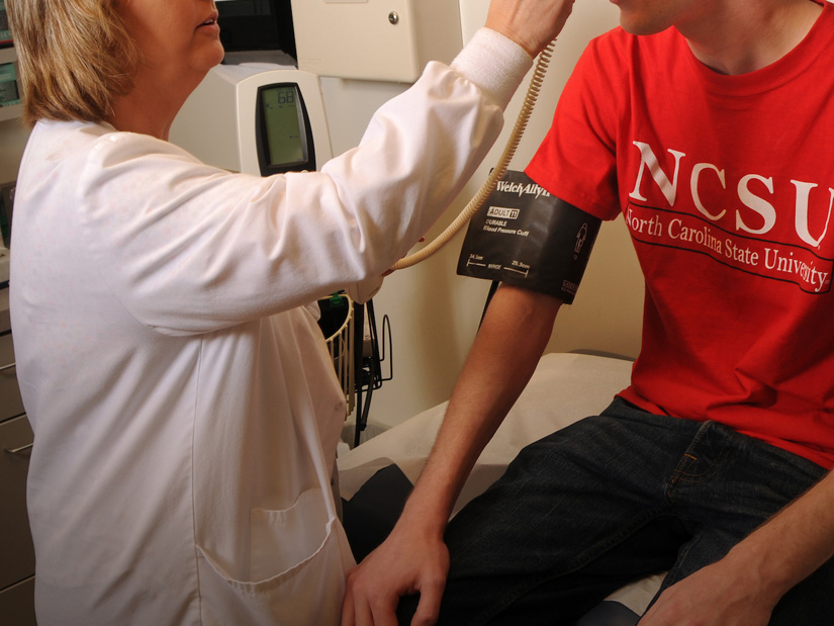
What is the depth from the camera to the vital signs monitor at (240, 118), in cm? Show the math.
Edges: (169, 132), (328, 132)
Actual size across the line of sight: about 35.3 cm
Size in pixels = 328 - 169 = 159 px
Focal length: about 940 px
Distance from the camera = focal length * actual size / size in pixels = 940 * 35.3 / 159 = 208.7 cm
